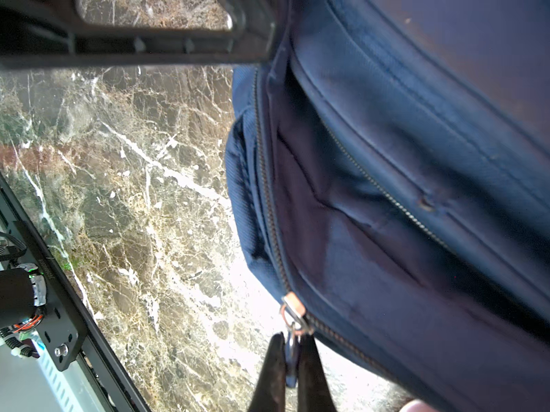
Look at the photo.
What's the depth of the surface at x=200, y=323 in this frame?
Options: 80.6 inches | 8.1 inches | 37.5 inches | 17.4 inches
8.1 inches
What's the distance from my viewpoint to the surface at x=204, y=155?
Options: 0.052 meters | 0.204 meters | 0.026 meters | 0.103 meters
0.204 meters
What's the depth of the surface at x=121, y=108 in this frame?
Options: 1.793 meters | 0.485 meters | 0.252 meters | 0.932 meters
0.252 meters
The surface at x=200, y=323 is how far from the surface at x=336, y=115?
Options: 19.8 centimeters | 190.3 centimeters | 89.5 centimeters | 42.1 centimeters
19.8 centimeters
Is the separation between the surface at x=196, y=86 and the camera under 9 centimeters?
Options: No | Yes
No
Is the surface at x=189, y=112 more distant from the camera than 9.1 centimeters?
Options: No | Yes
Yes
